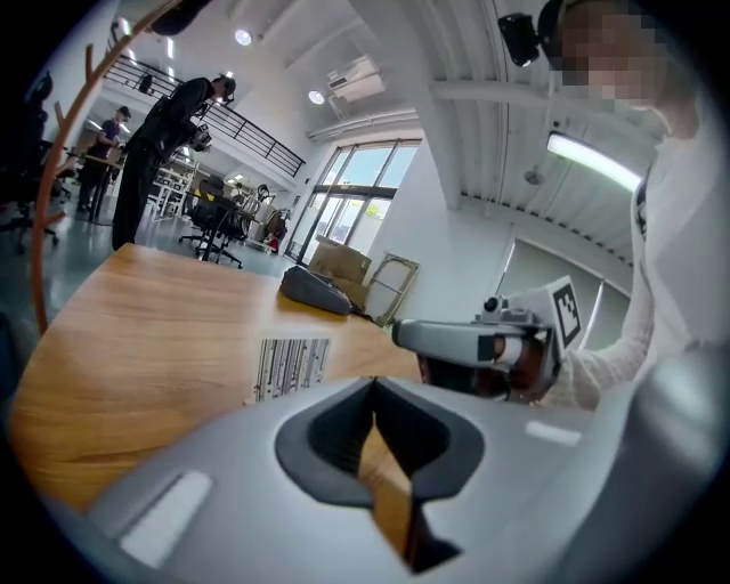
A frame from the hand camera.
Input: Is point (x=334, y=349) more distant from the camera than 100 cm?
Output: No.
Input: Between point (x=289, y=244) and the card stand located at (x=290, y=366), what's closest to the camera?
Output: card stand located at (x=290, y=366)
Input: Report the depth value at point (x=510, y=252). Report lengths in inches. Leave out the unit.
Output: 87.8
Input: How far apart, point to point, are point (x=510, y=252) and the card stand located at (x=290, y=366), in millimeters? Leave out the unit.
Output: 3183
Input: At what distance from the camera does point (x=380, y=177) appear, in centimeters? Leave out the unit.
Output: 392.1
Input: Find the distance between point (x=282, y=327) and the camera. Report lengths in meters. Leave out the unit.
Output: 0.434
